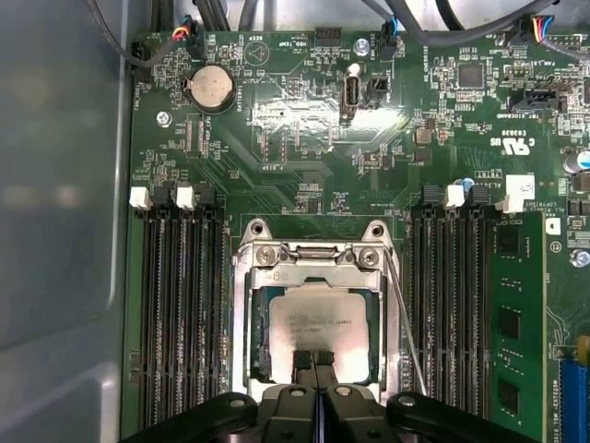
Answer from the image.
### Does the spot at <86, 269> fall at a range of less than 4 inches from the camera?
No.

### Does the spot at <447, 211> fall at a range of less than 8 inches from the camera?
Yes.

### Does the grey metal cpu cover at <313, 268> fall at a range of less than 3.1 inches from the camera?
No.

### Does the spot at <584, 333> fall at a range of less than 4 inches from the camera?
No.

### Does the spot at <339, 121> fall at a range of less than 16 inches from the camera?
Yes.

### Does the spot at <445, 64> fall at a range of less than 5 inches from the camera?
No.

